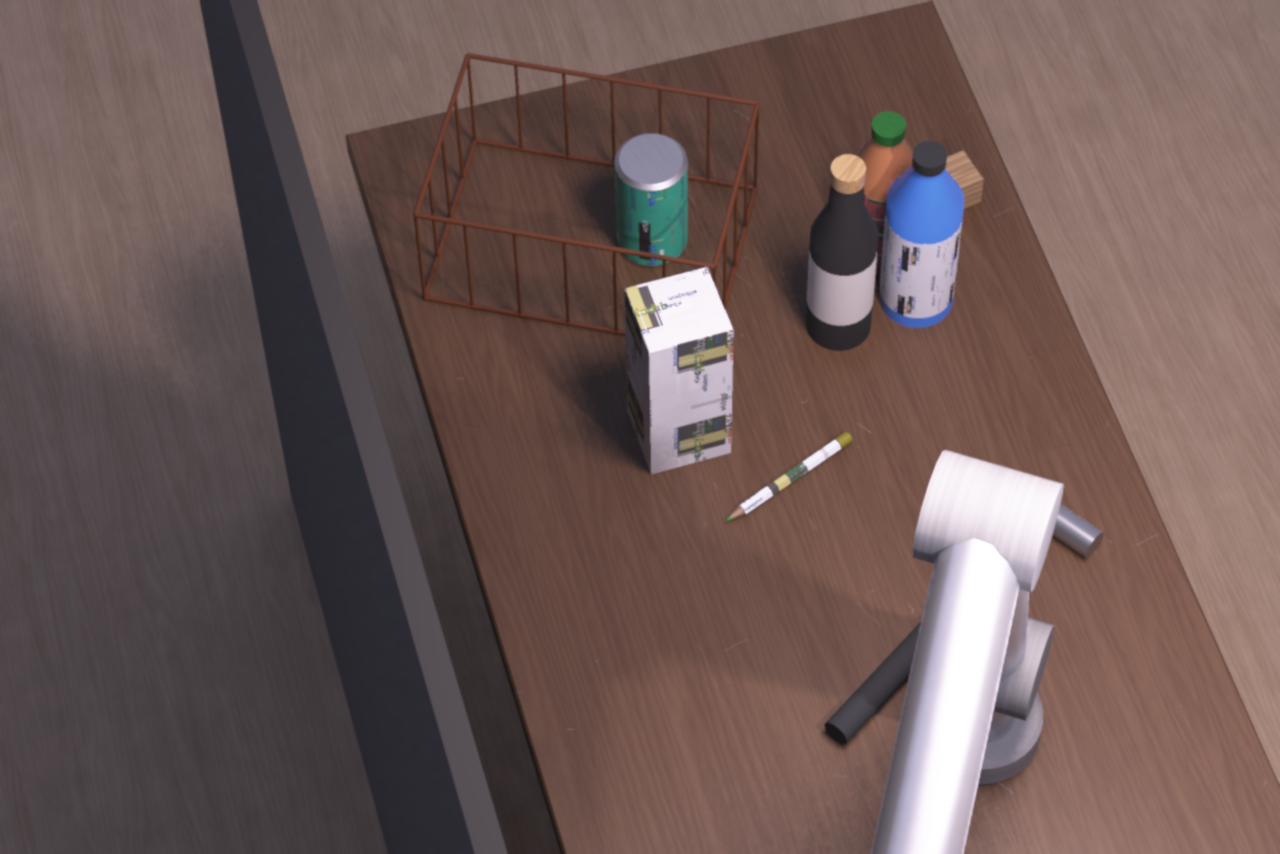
A straight line from the bottle at [842, 262] to the box at [679, 369] would be 0.19 meters long.
The z-distance from the camera to the bottle at [842, 262] is 2.92 meters.
Along the camera's viewing axis, the pencil at [792, 475] is 2.95 meters out.
